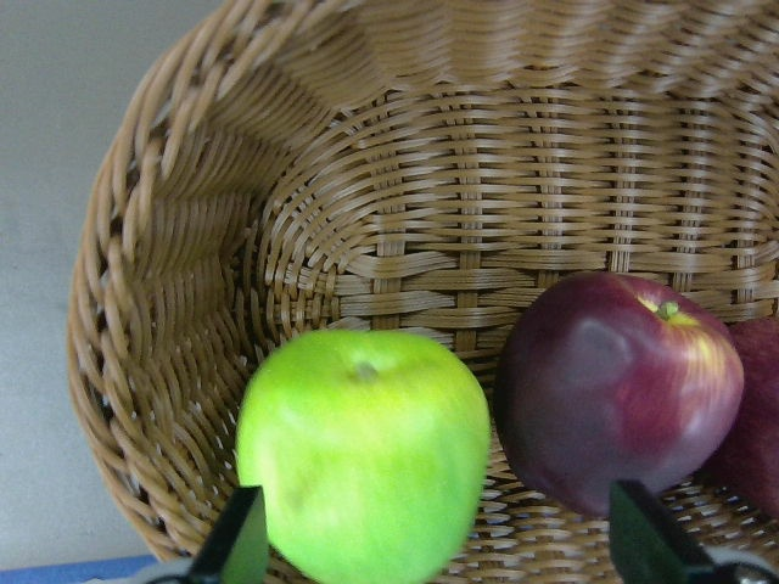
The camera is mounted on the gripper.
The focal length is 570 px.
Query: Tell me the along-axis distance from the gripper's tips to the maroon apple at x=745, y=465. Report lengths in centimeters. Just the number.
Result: 5.4
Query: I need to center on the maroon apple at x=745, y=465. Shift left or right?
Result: right
